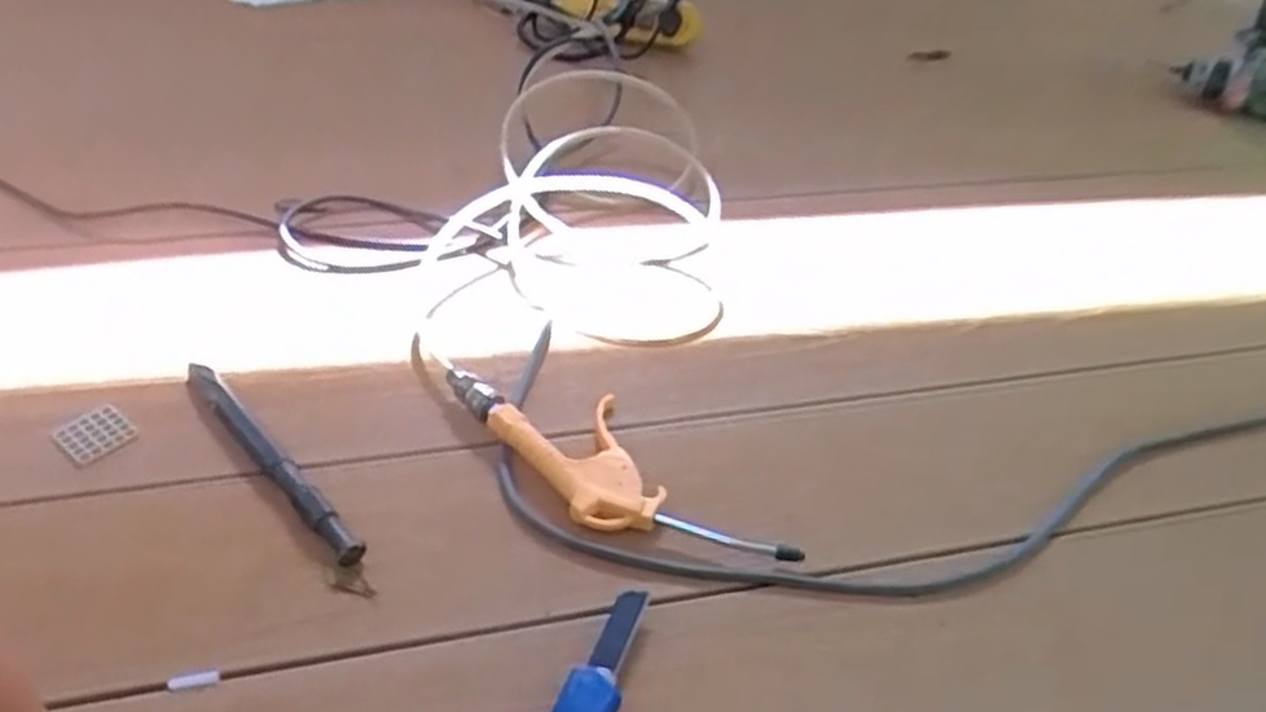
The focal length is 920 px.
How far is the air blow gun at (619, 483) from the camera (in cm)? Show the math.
Edges: (445, 365), (804, 557)
Actual size ~ 28.0 cm
Apparent size = sqrt((804 - 445)**2 + (557 - 365)**2) = 407 px
Depth = focal length * actual size / apparent size = 920 * 28.0 / 407 = 63.3 cm
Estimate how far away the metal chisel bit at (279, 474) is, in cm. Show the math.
Edges: (191, 363), (358, 562)
Actual size ~ 17.7 cm
Apparent size = sqrt((358 - 191)**2 + (562 - 363)**2) = 260 px
Depth = focal length * actual size / apparent size = 920 * 17.7 / 260 = 62.6 cm
